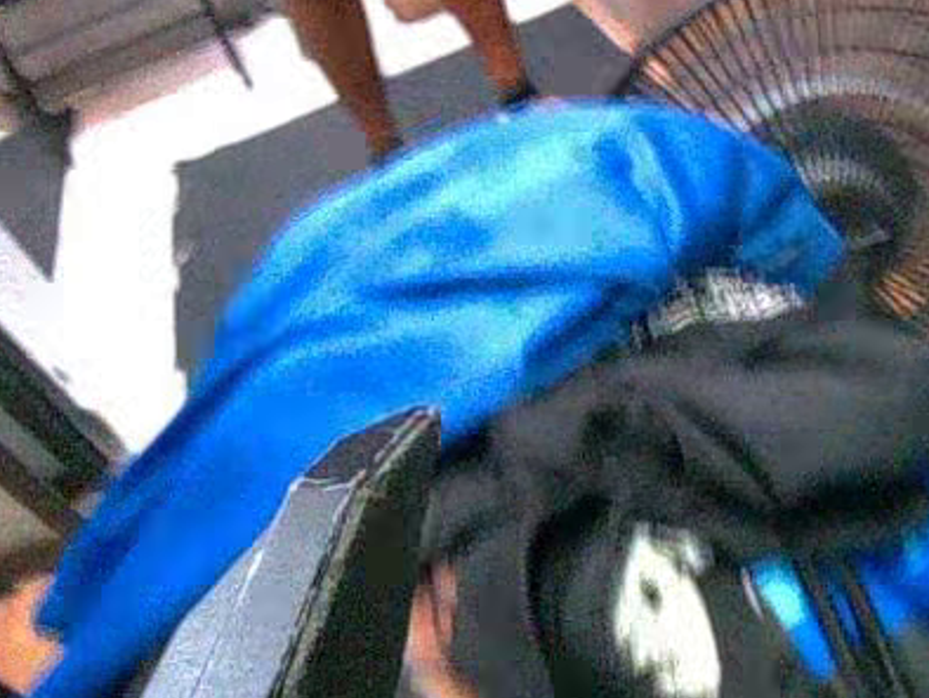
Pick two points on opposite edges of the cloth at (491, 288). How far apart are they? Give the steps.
True span ≈ 27.1 cm
Edge pixels: (80, 531), (748, 138)
Apparent span = √((748 - 80)² + (531 - 138)²) = 775 px
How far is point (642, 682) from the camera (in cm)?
21.2
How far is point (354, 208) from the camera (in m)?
0.353
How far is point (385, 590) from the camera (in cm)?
9.1
